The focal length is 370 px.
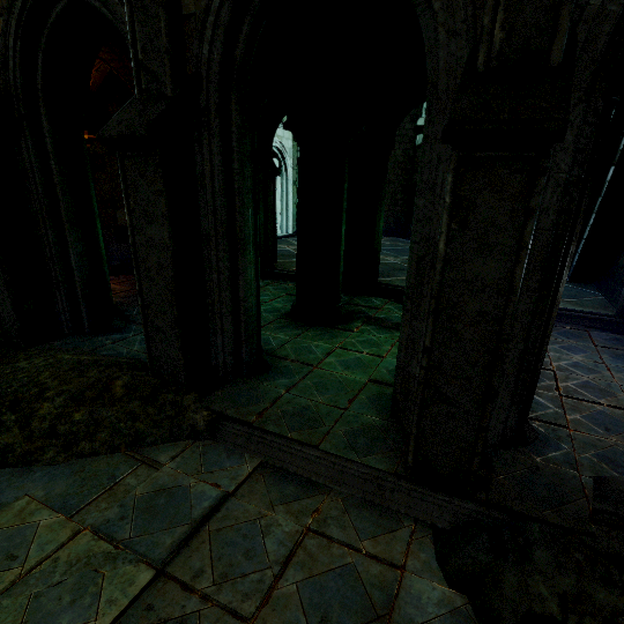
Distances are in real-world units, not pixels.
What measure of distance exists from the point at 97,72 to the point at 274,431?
28.6 feet

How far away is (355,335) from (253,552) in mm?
4181

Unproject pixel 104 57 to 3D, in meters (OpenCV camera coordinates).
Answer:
(-3.79, -4.64, 7.21)

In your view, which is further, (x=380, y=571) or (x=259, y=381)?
(x=259, y=381)

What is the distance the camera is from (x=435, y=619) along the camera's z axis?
7.59 ft

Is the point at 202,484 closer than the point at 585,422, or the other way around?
the point at 202,484

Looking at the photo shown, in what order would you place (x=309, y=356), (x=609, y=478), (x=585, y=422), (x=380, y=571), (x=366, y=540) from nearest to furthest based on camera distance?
(x=380, y=571)
(x=366, y=540)
(x=609, y=478)
(x=585, y=422)
(x=309, y=356)

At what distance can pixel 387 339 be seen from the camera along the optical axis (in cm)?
639

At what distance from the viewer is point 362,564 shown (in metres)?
2.70

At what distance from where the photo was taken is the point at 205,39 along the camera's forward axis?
375cm

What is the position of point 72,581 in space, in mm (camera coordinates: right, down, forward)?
(-1667, 1887, 2537)

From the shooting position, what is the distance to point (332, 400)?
14.8 ft

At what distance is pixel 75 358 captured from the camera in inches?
197

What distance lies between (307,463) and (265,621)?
140cm

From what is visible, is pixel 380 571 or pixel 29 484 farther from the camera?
pixel 29 484

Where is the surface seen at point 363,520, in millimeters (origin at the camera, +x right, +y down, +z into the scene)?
(441, 1793, 3052)

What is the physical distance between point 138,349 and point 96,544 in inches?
134

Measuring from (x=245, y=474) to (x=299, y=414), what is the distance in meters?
0.94

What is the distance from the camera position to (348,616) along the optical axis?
2.37m

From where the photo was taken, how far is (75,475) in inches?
138

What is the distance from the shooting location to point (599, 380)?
5.07m

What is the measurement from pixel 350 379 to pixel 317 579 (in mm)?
2689

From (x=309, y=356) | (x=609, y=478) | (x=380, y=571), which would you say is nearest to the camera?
(x=380, y=571)
